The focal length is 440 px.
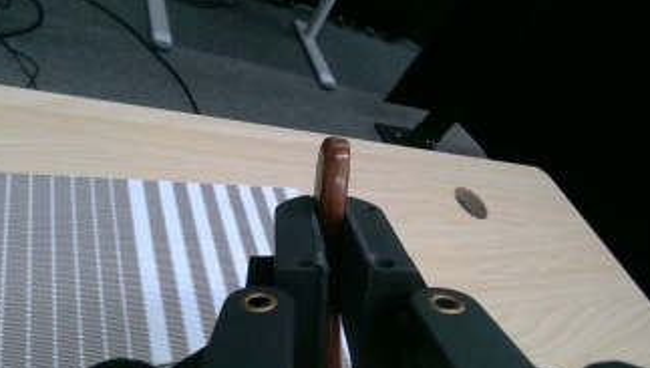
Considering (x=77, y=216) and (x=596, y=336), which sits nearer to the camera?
(x=77, y=216)

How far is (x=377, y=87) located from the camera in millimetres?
2315

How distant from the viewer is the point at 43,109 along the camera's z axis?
32.0cm

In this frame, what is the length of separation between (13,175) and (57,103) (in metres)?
0.08

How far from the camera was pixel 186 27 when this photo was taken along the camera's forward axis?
5.966 feet

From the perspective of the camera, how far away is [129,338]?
0.24 meters

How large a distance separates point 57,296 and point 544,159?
151.6 centimetres

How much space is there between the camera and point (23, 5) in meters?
1.42

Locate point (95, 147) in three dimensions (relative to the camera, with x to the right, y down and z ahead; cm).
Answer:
(-17.6, -2.8, 32.2)

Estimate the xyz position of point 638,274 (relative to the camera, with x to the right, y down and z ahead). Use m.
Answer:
(0.724, 0.212, 1.066)

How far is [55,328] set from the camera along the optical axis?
8.90 inches

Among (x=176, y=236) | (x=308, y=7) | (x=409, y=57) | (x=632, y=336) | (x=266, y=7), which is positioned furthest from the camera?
(x=409, y=57)

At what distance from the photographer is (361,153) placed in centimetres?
50.2

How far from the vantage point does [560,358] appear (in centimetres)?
43.5

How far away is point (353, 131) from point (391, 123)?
0.983 feet

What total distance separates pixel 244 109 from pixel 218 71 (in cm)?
22.1

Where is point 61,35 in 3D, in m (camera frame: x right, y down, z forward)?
(-0.888, -0.503, 1.413)

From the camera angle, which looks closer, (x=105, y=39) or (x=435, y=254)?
(x=435, y=254)

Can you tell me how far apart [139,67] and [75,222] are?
1394 mm

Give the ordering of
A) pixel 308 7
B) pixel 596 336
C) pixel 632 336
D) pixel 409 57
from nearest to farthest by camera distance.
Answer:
pixel 596 336, pixel 632 336, pixel 308 7, pixel 409 57

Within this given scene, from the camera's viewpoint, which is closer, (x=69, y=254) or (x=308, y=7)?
(x=69, y=254)

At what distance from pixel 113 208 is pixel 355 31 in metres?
2.62

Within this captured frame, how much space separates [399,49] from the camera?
9.425ft
